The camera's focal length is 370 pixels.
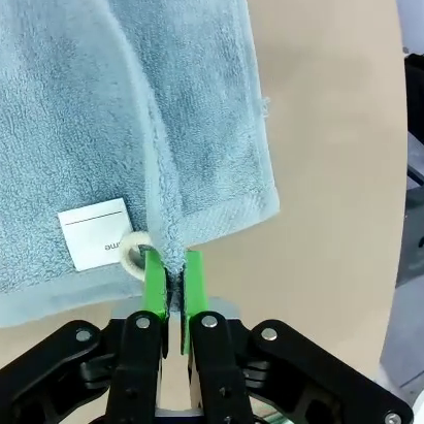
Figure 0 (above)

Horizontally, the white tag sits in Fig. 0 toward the left.
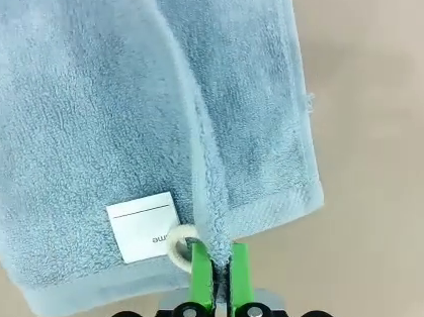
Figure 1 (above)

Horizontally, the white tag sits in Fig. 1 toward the left.
